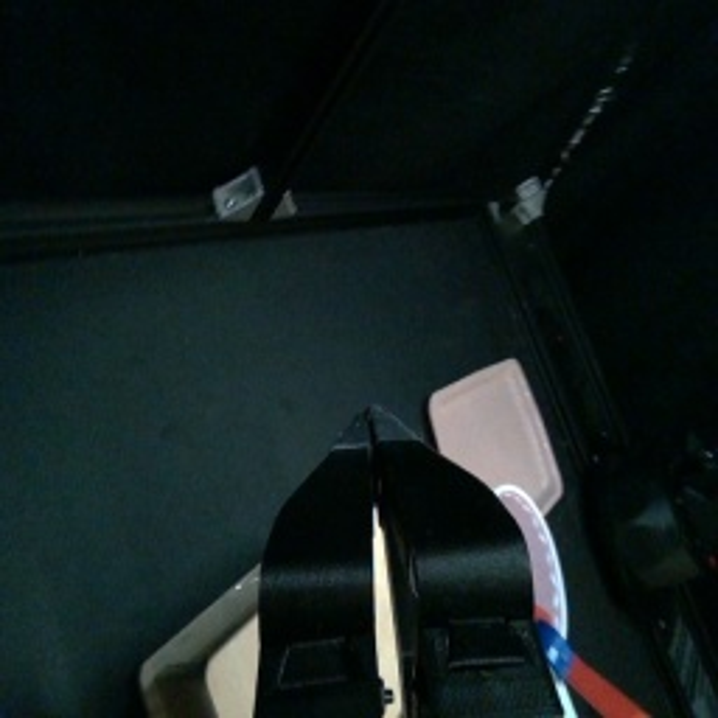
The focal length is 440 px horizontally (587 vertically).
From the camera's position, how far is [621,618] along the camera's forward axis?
56.8cm

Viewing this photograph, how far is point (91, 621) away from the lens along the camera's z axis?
224 millimetres

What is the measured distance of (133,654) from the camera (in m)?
0.231

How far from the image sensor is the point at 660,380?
68.6cm

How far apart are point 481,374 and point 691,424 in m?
0.401

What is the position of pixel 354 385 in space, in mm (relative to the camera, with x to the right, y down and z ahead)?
(-6, 14, 390)

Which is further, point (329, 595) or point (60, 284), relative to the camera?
point (60, 284)

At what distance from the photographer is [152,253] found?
305 mm

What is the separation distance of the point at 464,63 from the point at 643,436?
570 mm

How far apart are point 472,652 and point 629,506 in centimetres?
62.5

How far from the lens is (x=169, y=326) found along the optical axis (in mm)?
298

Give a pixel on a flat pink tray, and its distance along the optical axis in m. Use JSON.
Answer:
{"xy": [506, 436], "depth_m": 0.516}

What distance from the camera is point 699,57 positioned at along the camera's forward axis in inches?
24.39

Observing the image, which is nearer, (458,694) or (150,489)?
(458,694)

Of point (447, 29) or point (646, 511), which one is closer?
point (447, 29)

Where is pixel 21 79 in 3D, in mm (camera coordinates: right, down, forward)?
(-165, -103, 210)

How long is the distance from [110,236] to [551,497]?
0.503 m

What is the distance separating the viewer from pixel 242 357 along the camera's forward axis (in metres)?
0.326

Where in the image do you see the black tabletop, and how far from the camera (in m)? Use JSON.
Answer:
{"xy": [200, 396], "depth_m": 0.297}
